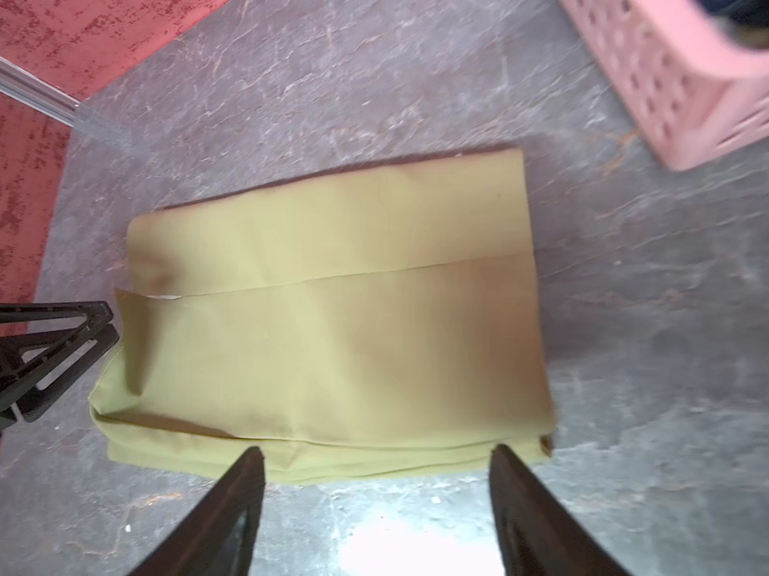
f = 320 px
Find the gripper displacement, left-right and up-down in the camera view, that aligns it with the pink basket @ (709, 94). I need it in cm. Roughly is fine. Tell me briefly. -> 12 cm to the right and 9 cm up.
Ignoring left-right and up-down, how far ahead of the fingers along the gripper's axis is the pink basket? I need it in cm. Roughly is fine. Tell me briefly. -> Looks like 7 cm.
